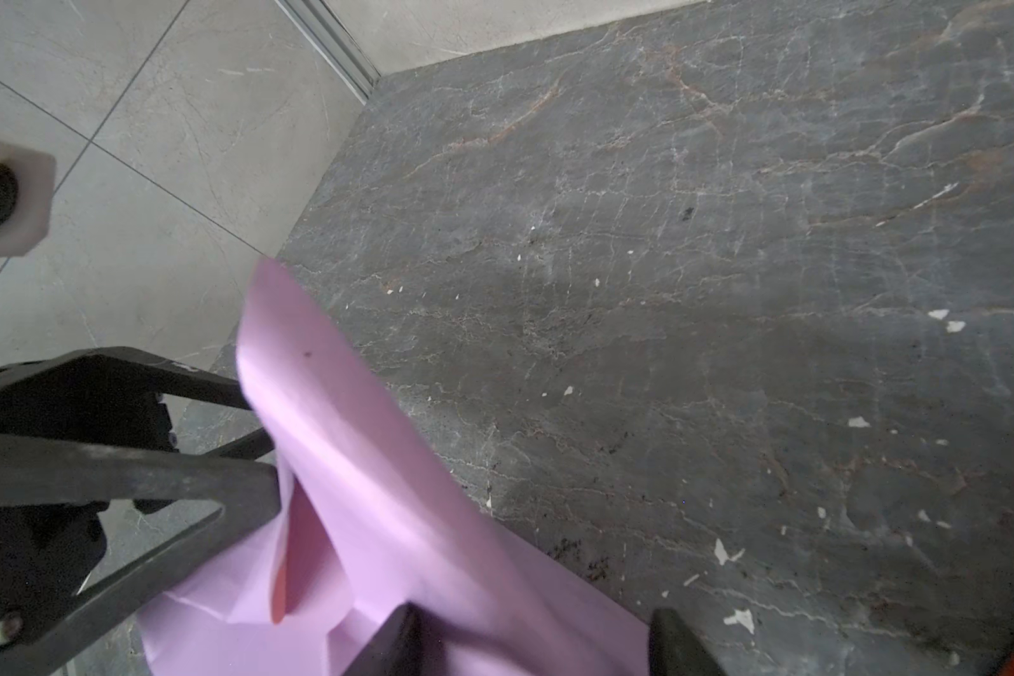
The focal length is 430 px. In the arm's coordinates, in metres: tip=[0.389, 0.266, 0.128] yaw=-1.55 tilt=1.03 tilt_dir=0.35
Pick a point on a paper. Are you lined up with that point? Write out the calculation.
Paper: at (379, 536)
Spot straight below the gripper: (533, 625)
Offset right in the image ~ -0.010 m
Offset up in the image ~ 0.013 m
Image right, in the arm's axes = (cos(yaw), sin(yaw)) = (cos(-1.55), sin(-1.55)) = (0.021, -1.000)
Image up, in the arm's axes = (-sin(yaw), cos(yaw)) = (1.000, 0.021)
Move = offset right * image right + offset up * image up = -0.010 * (0.021, -1.000) + 0.013 * (1.000, 0.021) = (0.013, 0.010) m
Target = tip + move = (0.389, 0.266) + (0.013, 0.010) = (0.402, 0.276) m
Distance to move = sqrt(0.013**2 + 0.010**2) = 0.016 m
Lined up (within 0.02 m)? 0.016 < 0.02, so yes
